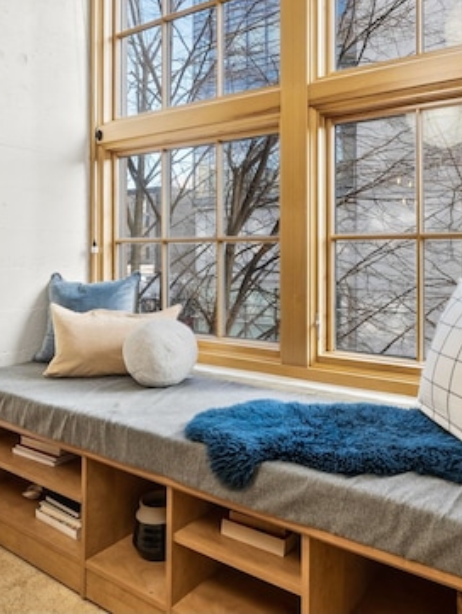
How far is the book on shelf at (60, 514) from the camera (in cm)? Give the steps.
Edge pixels: (40, 501), (81, 525)
Real size ≈ 15.8 cm
Size in pixels = √((81 - 40)² + (525 - 501)²) = 48 px
Focal length ≈ 510 px
Distance = focal length · real size / size in pixels = 510 · 15.8 / 48 = 167.9 cm
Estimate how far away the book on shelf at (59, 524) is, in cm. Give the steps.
Edge pixels: (35, 512), (78, 536)
Real size ≈ 16.3 cm
Size in pixels = √((78 - 35)² + (536 - 512)²) = 49 px
Distance = focal length · real size / size in pixels = 510 · 16.3 / 49 = 169.7 cm
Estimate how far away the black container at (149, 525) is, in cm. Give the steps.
Edge pixels: (149, 491), (149, 561)
Real size ≈ 21.0 cm
Size in pixels = 561 - 491 = 70 px
Distance = focal length · real size / size in pixels = 510 · 21.0 / 70 = 153.0 cm
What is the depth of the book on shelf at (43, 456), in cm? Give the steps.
Edge pixels: (12, 448), (69, 460)
Real size ≈ 20.8 cm
Size in pixels = √((69 - 12)² + (460 - 448)²) = 58 px
Distance = focal length · real size / size in pixels = 510 · 20.8 / 58 = 182.9 cm
